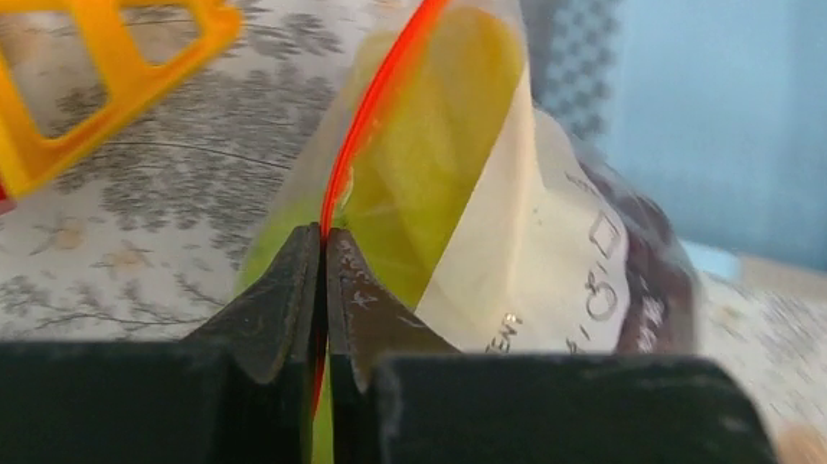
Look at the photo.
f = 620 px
Left/right offset of the blue basket located at x=742, y=64 with respect to the end effector? Roughly is fine.
=> 24 centimeters to the right.
In the approach direction, what's the distance between the fingertips and the blue basket located at x=742, y=64? Roughly is fine.
=> 19 centimeters.
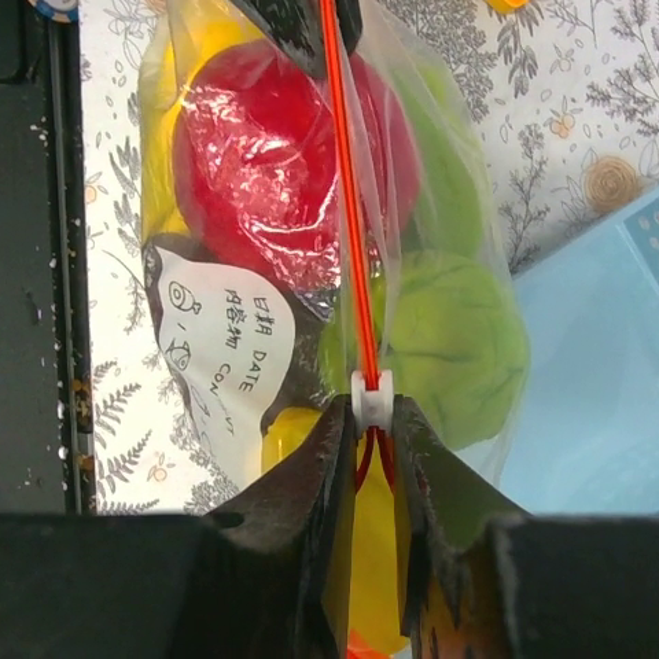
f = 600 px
Left/right offset of the red apple located at x=257, y=181 with respect to the end effector? Roughly is fine.
=> 3 centimeters to the left.
In the approach direction, what's the distance between the fingertips and the red apple located at x=257, y=181? Roughly is fine.
=> 5 centimeters.
